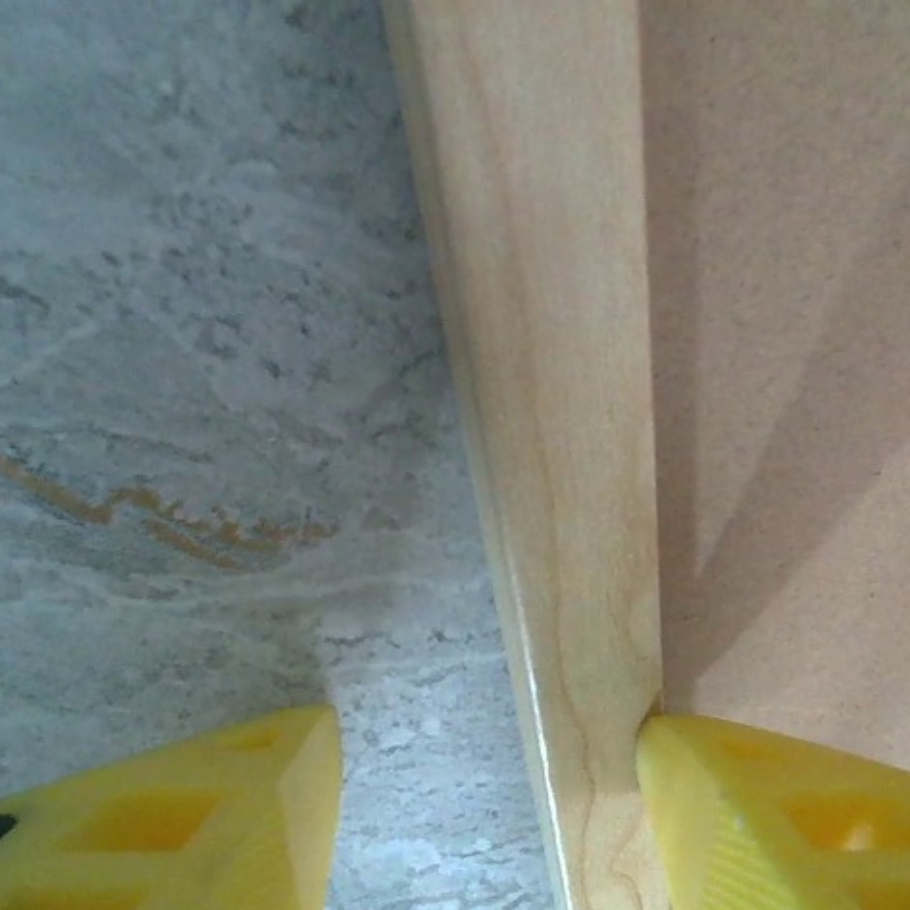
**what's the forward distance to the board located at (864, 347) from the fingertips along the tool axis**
About 14 millimeters.

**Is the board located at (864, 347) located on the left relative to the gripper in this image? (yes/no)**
No.

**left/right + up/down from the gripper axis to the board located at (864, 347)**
Right: 41 millimeters, up: 47 millimeters.

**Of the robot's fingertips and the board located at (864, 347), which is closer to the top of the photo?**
The board located at (864, 347).

